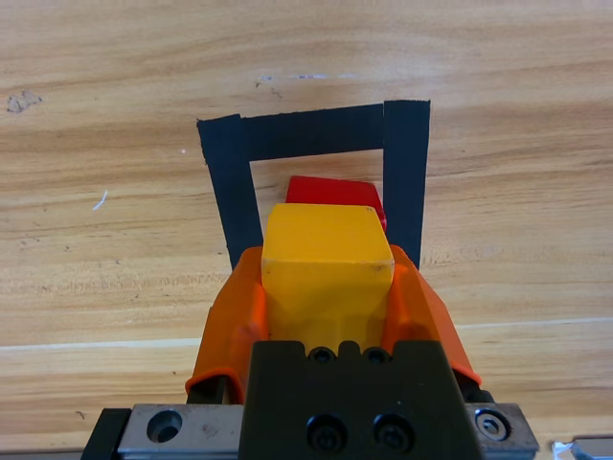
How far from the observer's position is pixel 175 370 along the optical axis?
0.249 metres

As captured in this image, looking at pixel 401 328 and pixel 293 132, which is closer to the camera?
pixel 401 328

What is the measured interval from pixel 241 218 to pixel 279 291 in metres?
0.081

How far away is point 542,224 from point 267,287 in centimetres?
15.0

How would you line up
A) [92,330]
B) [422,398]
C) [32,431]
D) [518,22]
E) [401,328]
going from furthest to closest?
1. [32,431]
2. [92,330]
3. [518,22]
4. [401,328]
5. [422,398]

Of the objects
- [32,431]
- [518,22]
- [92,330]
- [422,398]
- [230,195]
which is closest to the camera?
[422,398]

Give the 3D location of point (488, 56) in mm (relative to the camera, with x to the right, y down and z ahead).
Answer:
(74, -74, 150)

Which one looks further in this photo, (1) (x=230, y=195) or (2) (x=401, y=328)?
(1) (x=230, y=195)

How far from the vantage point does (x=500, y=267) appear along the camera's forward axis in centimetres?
20.1

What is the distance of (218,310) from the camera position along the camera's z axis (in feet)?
0.354

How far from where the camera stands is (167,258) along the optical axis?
205 millimetres

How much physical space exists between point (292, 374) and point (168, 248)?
147 millimetres

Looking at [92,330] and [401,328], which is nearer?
[401,328]

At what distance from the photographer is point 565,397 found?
9.87 inches

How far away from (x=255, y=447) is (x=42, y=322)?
0.231 m

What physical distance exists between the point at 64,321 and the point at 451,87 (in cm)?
25.1

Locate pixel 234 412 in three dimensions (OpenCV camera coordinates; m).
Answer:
(-0.015, 0.036, 0.077)

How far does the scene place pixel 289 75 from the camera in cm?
15.7

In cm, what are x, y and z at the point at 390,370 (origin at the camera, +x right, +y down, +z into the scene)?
(1.7, 2.7, 7.6)

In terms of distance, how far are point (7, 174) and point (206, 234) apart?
0.330 feet

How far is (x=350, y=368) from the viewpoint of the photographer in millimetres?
76

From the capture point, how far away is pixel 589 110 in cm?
15.9

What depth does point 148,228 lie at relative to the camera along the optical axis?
0.196 metres
